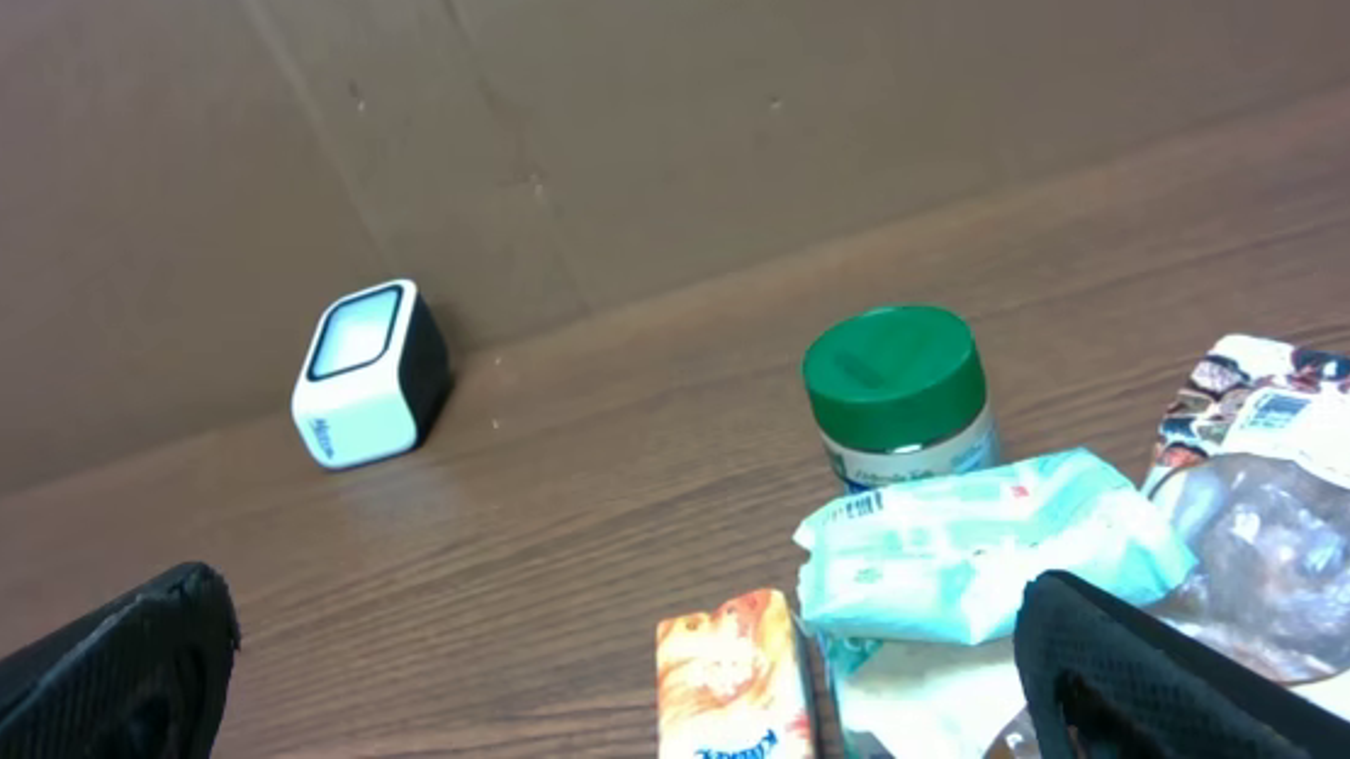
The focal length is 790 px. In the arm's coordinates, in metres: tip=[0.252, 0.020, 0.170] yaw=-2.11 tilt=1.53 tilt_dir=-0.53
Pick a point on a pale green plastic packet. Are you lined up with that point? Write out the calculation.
Pale green plastic packet: at (927, 548)
Going straight down, the gripper lands: below the picture
Gap right in the picture: about 0.048 m
Gap up in the picture: about 0.128 m
Picture right, in the arm's axes = (cos(yaw), sin(yaw)) = (cos(-2.11), sin(-2.11)) = (-0.513, -0.858)
Picture up, in the arm's axes = (-sin(yaw), cos(yaw)) = (0.858, -0.513)
Move = gap right * picture right + gap up * picture up = 0.048 * (-0.513, -0.858) + 0.128 * (0.858, -0.513) = (0.085, -0.107) m
Goal = tip + move = (0.252, 0.020) + (0.085, -0.107) = (0.337, -0.087) m
Distance to move = sqrt(0.085^2 + (-0.107)^2) = 0.137 m
Lined up (within 0.02 m)? 0.137 >= 0.02, so no
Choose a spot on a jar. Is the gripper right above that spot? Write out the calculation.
Jar: at (889, 368)
Going straight down, the gripper lands: below the picture
Gap right in the picture: about 0.059 m
Gap up in the picture: about 0.184 m
Picture right, in the arm's axes = (cos(yaw), sin(yaw)) = (cos(-2.11), sin(-2.11)) = (-0.513, -0.858)
Picture up, in the arm's axes = (-sin(yaw), cos(yaw)) = (0.858, -0.513)
Move = gap right * picture right + gap up * picture up = 0.059 * (-0.513, -0.858) + 0.184 * (0.858, -0.513) = (0.128, -0.145) m
Goal = tip + move = (0.252, 0.020) + (0.128, -0.145) = (0.380, -0.125) m
Distance to move = sqrt(0.128^2 + (-0.145)^2) = 0.193 m
Lined up (within 0.02 m)? 0.193 >= 0.02, so no
